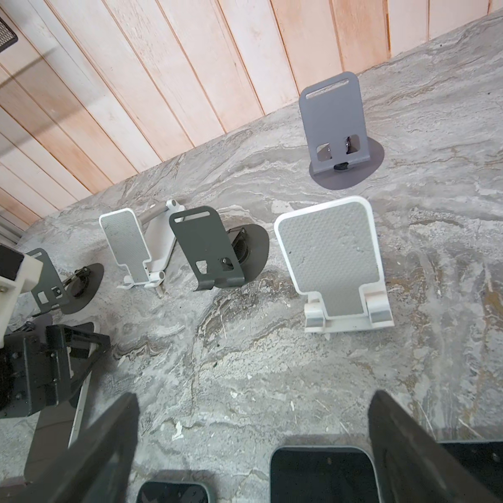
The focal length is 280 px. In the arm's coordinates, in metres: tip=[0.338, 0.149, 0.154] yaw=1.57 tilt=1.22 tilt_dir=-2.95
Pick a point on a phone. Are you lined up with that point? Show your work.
Phone: at (312, 474)
Going straight down, the gripper lands at: (339, 451)
Offset right in the picture ≈ -0.020 m
Offset up in the picture ≈ -0.010 m
Picture right, in the arm's axes = (cos(yaw), sin(yaw)) = (cos(1.57), sin(1.57)) = (0.001, 1.000)
Picture up, in the arm's axes = (-sin(yaw), cos(yaw)) = (-1.000, 0.001)
Move = offset right × picture right + offset up × picture up = -0.020 × (0.001, 1.000) + (-0.010) × (-1.000, 0.001) = (0.010, -0.020) m
Goal = tip + move = (0.338, 0.149) + (0.010, -0.020) = (0.348, 0.129) m
Distance to move = √(0.010² + (-0.020)²) = 0.022 m
Lined up (within 0.02 m)? 0.022 ≥ 0.02, so no
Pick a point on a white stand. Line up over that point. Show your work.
White stand: at (142, 247)
Going straight down, the gripper lands at: (339, 451)
Offset right in the picture ≈ -0.197 m
Offset up in the picture ≈ 0.210 m
Picture right, in the arm's axes = (cos(yaw), sin(yaw)) = (cos(1.57), sin(1.57)) = (0.001, 1.000)
Picture up, in the arm's axes = (-sin(yaw), cos(yaw)) = (-1.000, 0.001)
Move = offset right × picture right + offset up × picture up = -0.197 × (0.001, 1.000) + 0.210 × (-1.000, 0.001) = (-0.210, -0.197) m
Goal = tip + move = (0.338, 0.149) + (-0.210, -0.197) = (0.128, -0.048) m
Distance to move = √((-0.210)² + (-0.197)²) = 0.288 m
Lined up to begin with (within 0.02 m)? 0.288 ≥ 0.02, so no
